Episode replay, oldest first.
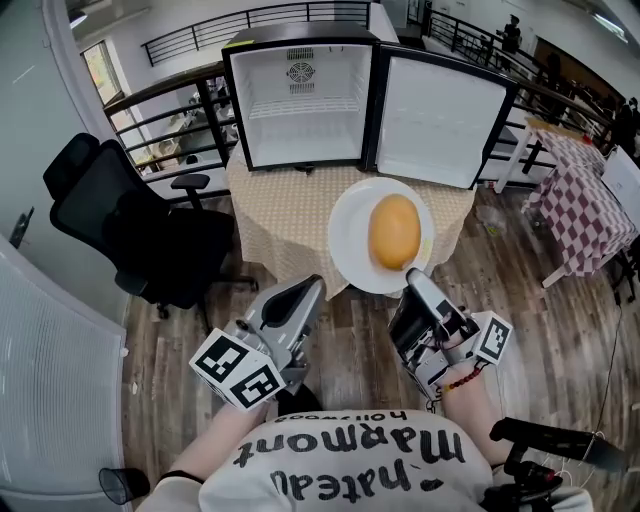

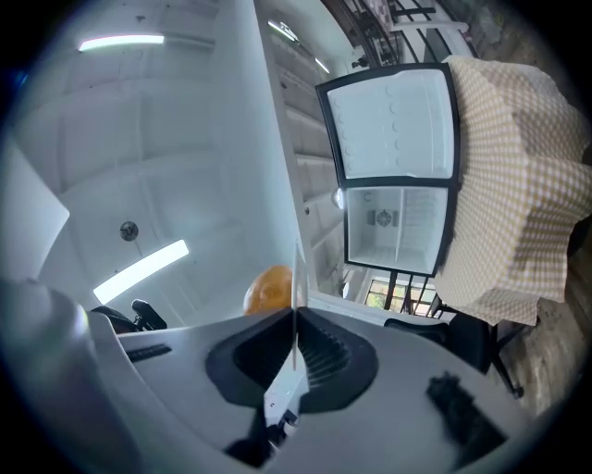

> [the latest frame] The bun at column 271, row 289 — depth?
Somewhere near 134 mm.
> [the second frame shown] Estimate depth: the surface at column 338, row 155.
487 mm, roughly.
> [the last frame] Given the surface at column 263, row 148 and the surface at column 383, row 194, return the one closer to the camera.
The surface at column 383, row 194 is the nearer one.
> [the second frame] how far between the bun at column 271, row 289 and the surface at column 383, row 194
Just about 785 mm.
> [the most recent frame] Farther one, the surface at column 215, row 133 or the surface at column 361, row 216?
The surface at column 215, row 133 is the more distant one.
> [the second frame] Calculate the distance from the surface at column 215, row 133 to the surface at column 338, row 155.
Best guess: 2926 mm.
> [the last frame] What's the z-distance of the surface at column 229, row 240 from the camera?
Its depth is about 2700 mm.
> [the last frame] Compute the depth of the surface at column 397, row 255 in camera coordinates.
It's roughly 609 mm from the lens.
